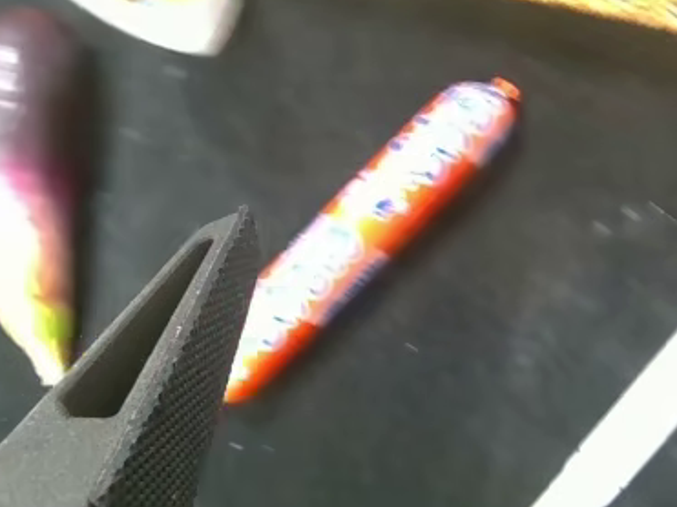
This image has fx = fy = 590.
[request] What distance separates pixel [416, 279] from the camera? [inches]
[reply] 9.6 inches
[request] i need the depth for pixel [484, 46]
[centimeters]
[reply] 25.0 centimeters
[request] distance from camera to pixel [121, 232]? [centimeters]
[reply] 29.4 centimeters
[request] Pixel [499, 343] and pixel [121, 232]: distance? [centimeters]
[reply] 18.2 centimeters
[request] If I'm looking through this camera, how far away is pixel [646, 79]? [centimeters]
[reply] 22.4 centimeters
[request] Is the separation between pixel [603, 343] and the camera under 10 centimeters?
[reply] no
